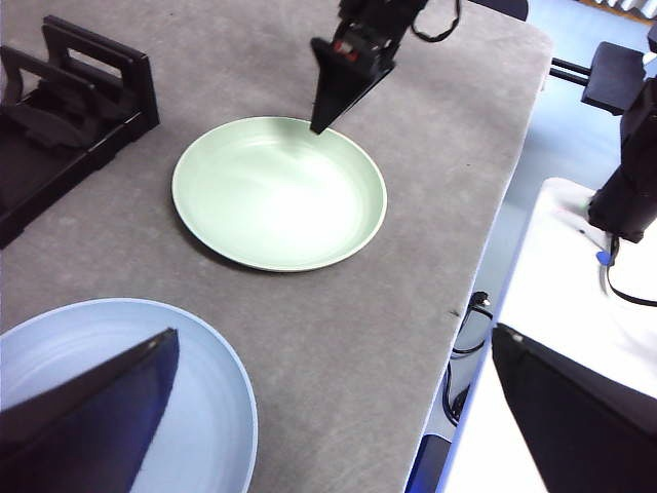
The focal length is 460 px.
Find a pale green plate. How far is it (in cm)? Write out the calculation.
Pixel: (277, 195)
Edge pixels: (171, 194), (386, 194)
Span in pixels = 386 − 171 = 215 px
Real span ≈ 20.4 cm
Distance = focal length × real span / span in pixels = 460 × 20.4 / 215 = 43.6 cm
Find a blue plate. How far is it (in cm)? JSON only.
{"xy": [210, 411], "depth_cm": 32.2}
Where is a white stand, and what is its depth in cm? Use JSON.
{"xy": [575, 308], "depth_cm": 43.4}
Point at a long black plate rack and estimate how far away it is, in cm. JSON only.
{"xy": [62, 98], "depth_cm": 46.3}
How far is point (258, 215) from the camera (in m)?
0.441
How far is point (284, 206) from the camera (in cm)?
45.3
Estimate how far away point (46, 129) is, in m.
0.443
